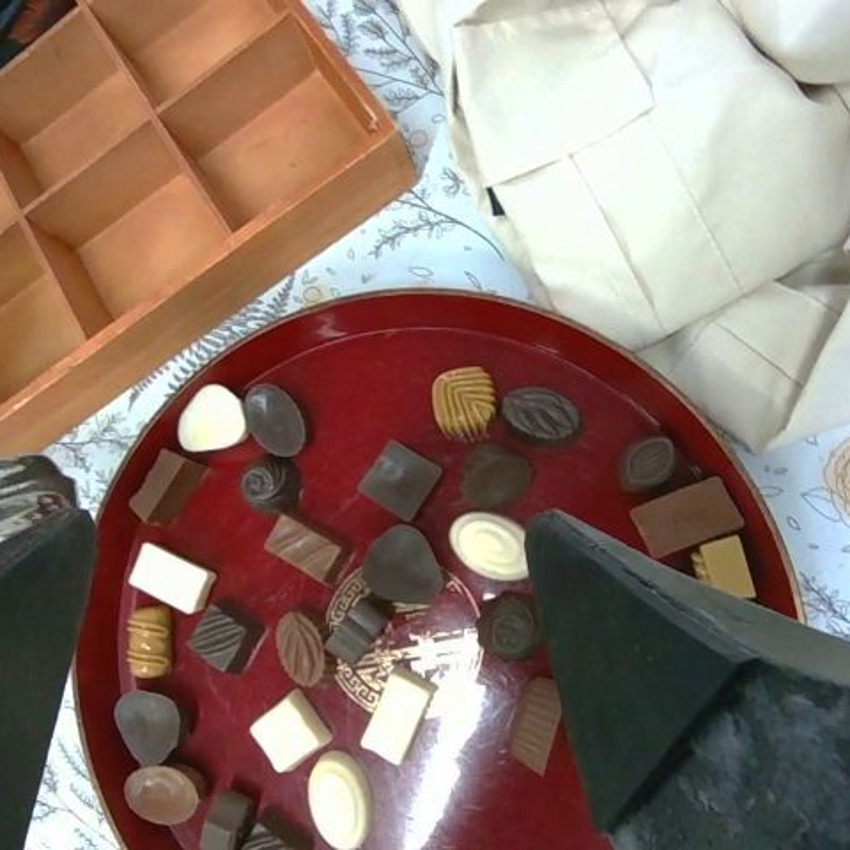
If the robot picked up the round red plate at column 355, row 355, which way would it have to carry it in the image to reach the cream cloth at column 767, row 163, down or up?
Up.
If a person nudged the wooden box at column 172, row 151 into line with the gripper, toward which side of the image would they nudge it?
Right.
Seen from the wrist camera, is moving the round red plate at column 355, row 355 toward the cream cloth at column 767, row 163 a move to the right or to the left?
Right.
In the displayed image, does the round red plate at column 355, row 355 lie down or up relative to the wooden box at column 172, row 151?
Down.
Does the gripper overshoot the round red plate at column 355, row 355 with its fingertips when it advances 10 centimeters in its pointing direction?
Nope.
